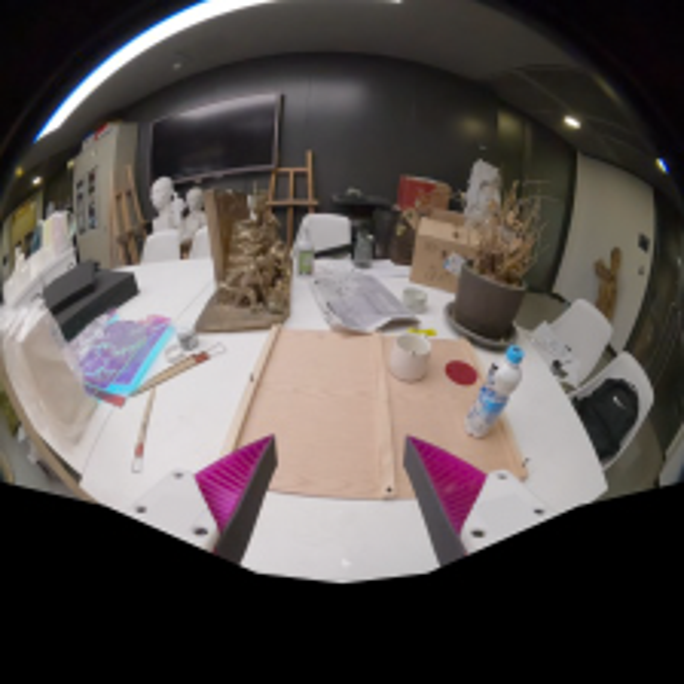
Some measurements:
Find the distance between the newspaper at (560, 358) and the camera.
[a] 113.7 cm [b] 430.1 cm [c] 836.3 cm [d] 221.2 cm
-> a
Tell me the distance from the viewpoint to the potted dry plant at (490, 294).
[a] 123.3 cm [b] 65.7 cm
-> b
